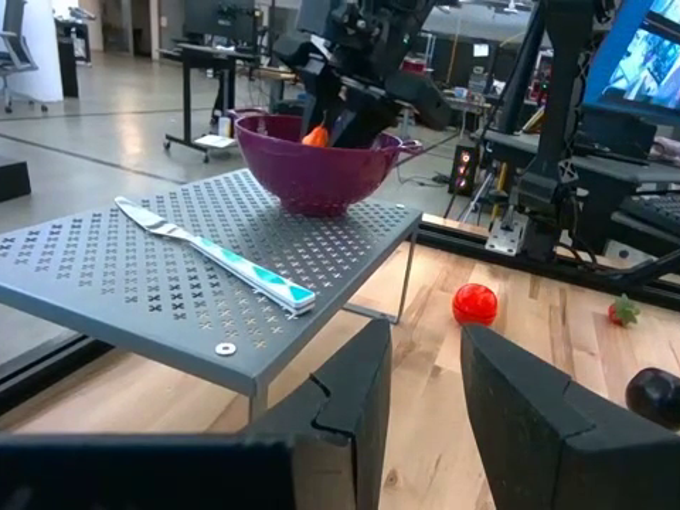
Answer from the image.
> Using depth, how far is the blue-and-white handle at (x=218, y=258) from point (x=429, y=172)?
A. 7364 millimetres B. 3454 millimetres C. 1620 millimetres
B
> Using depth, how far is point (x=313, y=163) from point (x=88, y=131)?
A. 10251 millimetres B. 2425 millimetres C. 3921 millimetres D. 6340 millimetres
C
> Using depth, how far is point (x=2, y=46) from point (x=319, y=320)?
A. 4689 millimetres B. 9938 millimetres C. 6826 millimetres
A
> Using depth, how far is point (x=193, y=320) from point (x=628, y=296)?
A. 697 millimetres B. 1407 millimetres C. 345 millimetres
A
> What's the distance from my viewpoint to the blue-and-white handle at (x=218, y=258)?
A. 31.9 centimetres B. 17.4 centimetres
A
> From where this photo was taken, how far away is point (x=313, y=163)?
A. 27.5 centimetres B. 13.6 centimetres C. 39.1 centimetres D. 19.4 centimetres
C
